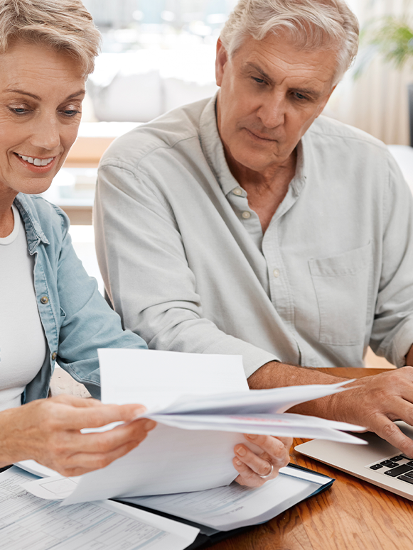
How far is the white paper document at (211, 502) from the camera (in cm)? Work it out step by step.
Edges: (118, 498), (330, 481)
Real span ≈ 22.4 cm
Span in pixels = √((330 - 118)² + (498 - 481)²) = 213 px
Focal length ≈ 800 px
Distance from the camera = focal length × real span / span in pixels = 800 × 22.4 / 213 = 84.1 cm
